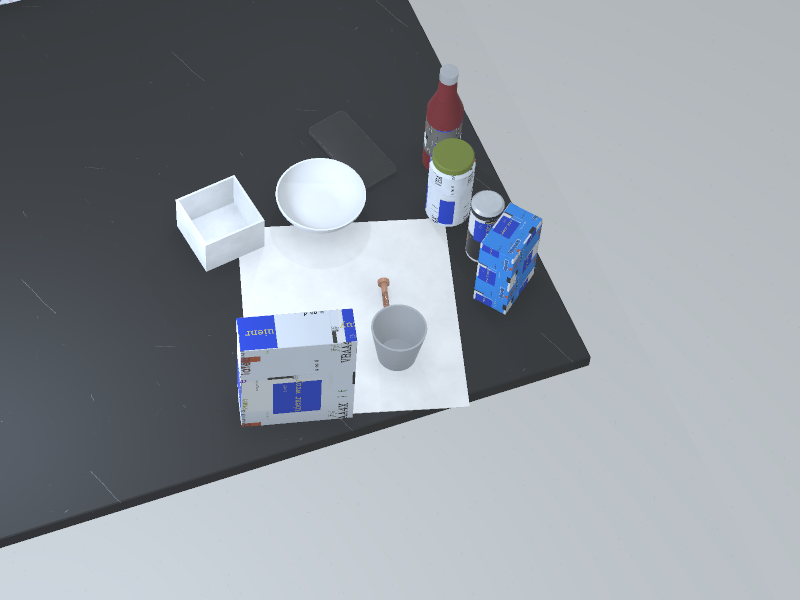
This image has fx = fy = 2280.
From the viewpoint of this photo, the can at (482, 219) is 3.60 m away.
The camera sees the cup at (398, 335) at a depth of 3.60 m.
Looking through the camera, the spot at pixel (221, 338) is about 3.59 m away.
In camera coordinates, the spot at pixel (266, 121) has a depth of 3.84 m.
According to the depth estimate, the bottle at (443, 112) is 3.67 m from the camera.
